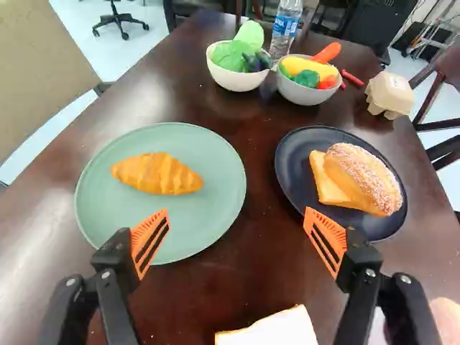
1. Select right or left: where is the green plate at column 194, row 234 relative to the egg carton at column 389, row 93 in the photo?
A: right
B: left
B
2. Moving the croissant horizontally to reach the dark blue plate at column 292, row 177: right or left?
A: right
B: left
A
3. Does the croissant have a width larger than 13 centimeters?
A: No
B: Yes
A
